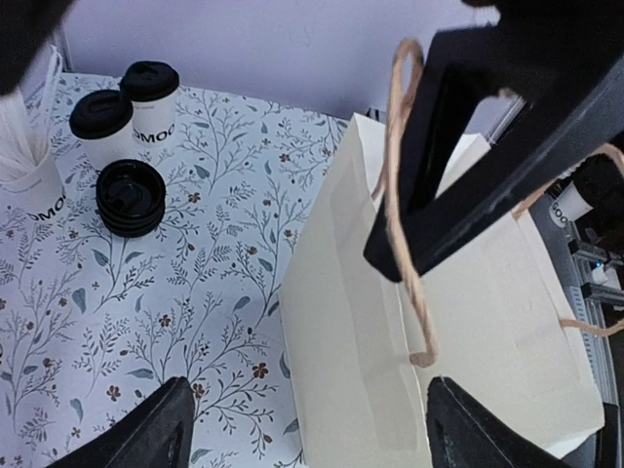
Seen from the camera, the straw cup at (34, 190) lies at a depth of 305 millimetres.
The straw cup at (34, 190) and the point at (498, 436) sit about 459 millimetres from each other.
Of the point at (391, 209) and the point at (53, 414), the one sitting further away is the point at (53, 414).
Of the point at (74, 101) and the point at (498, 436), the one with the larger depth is the point at (74, 101).
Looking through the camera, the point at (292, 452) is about 302 millimetres away.
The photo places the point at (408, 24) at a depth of 513 millimetres.
